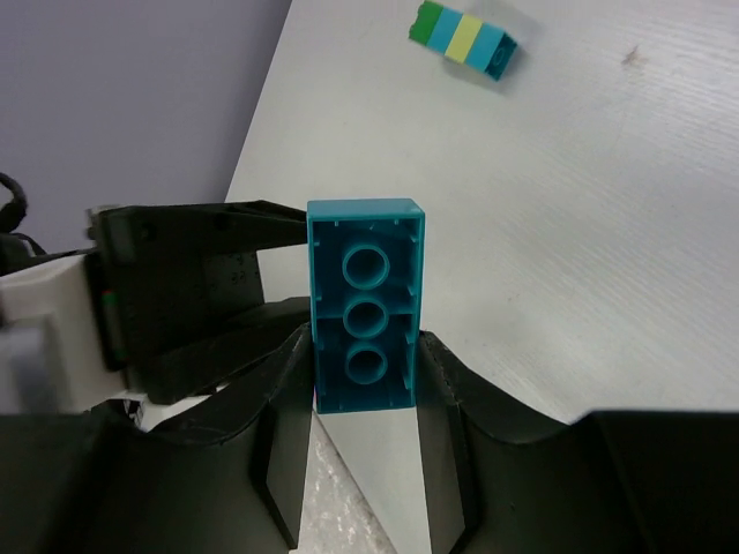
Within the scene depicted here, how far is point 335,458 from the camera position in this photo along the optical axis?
497mm

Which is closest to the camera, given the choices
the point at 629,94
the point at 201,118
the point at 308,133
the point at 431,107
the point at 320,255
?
the point at 320,255

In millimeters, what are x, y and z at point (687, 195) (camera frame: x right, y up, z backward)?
(188, 47, -263)

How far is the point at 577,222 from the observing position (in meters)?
0.310

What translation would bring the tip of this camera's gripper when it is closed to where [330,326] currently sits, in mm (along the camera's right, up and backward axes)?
(-10, 6, 14)

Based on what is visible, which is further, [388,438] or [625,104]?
[388,438]

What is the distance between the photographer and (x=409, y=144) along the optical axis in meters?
0.434

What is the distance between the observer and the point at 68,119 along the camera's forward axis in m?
0.606

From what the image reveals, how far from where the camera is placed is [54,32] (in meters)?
0.546

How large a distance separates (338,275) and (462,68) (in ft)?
1.077

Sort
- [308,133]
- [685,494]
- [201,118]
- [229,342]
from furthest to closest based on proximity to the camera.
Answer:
[201,118]
[308,133]
[229,342]
[685,494]

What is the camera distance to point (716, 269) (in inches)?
9.88

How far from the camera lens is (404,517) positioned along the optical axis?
1.366 feet

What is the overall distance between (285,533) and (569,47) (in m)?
0.351

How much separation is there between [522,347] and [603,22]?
23.1cm

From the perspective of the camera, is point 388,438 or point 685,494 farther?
point 388,438

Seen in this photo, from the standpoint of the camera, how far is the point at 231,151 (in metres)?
0.753

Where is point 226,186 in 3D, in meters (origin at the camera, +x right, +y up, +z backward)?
(-0.240, 0.154, -0.786)

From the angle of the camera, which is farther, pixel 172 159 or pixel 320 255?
pixel 172 159

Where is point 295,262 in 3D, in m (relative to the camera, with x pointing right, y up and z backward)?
(-0.089, 0.016, -0.576)

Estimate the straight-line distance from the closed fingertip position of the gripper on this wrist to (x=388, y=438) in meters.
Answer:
0.319

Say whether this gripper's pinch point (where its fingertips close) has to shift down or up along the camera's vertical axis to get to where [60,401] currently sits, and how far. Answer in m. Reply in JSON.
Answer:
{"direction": "down", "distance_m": 0.022}

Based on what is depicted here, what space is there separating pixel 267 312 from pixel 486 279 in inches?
7.73

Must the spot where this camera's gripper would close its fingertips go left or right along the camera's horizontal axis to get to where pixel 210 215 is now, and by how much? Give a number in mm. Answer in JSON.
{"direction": "left", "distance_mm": 67}

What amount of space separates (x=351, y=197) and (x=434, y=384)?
0.414 m

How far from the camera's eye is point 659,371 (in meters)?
0.269

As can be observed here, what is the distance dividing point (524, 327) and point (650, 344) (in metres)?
0.084
